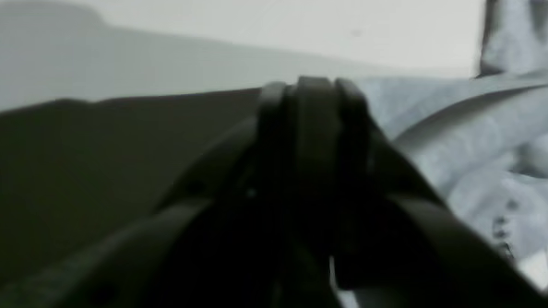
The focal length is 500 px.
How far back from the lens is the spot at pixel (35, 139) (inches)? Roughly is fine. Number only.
6
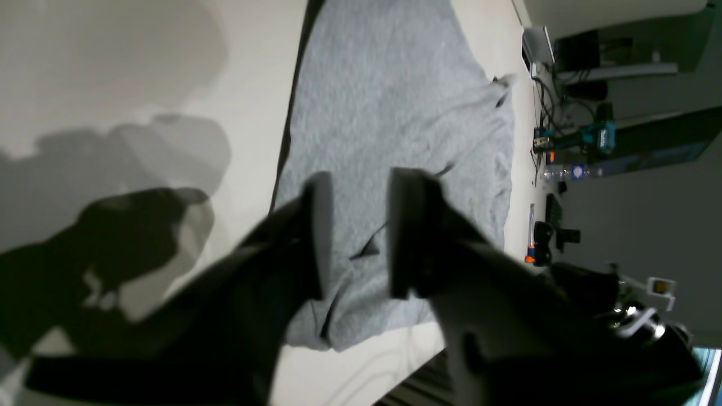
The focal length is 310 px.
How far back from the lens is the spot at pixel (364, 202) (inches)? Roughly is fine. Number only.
11
